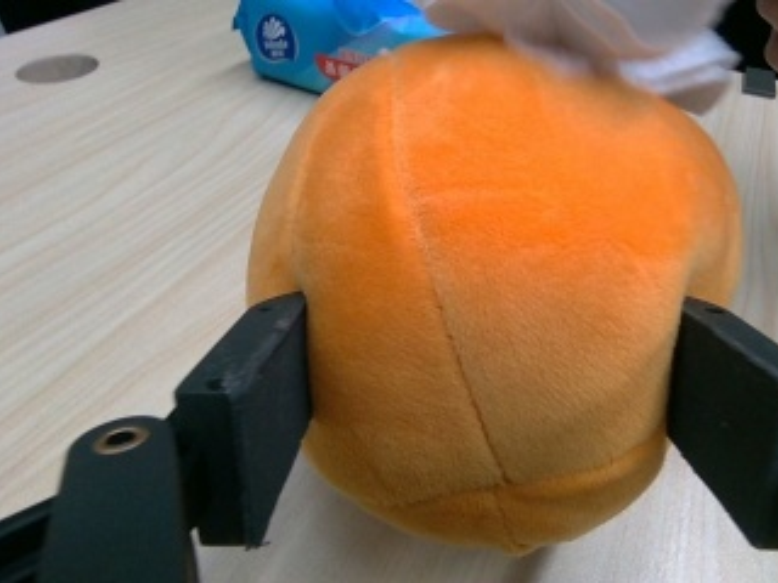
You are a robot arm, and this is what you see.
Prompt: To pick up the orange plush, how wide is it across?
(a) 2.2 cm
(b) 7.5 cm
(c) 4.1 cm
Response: b

